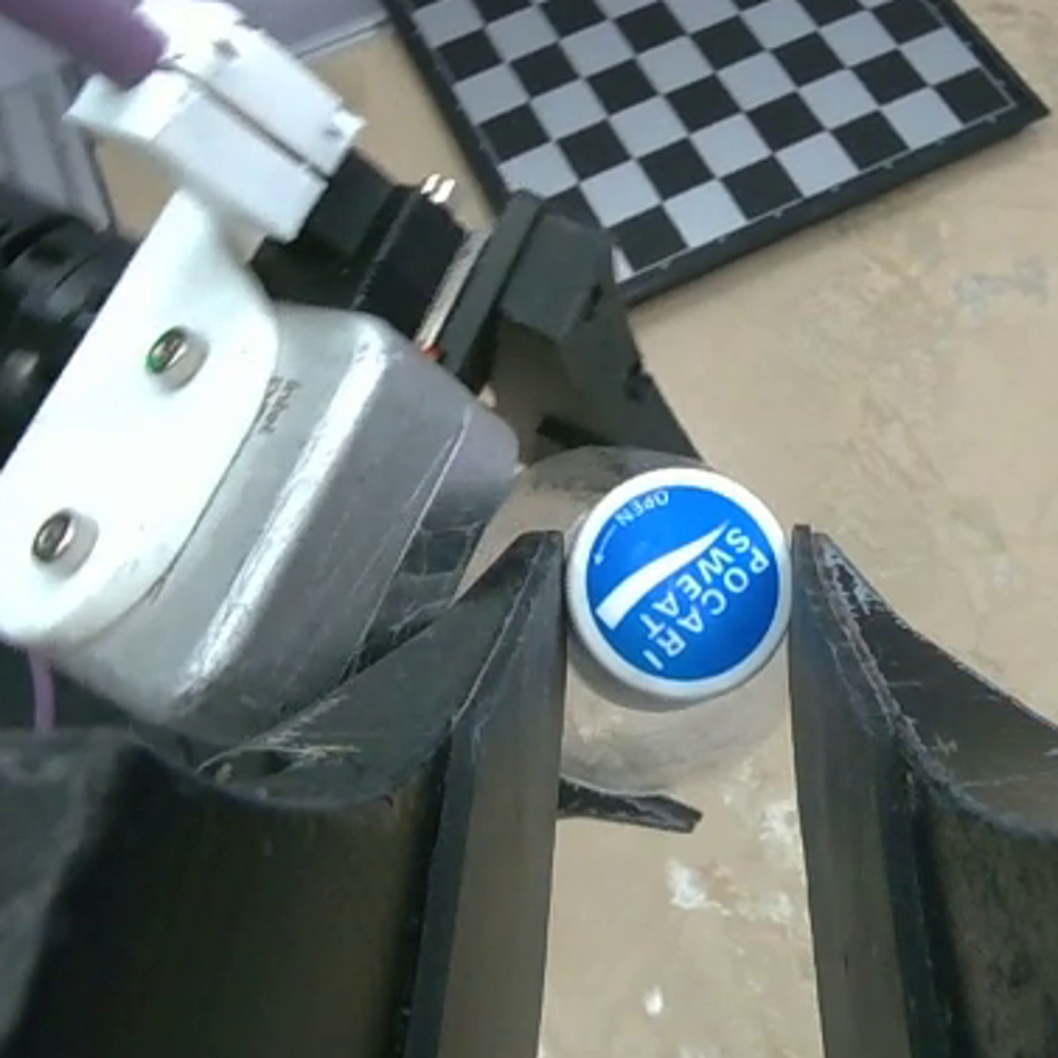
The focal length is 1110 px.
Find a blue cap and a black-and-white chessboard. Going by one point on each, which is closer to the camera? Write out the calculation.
Blue cap: pixel (677, 559), depth ≈ 12.8 cm
Black-and-white chessboard: pixel (688, 49), depth ≈ 67.1 cm
Depths: 12.8 < 67.1
Closer: blue cap
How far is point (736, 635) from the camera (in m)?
0.126
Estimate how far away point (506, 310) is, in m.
0.170
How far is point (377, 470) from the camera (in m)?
0.104
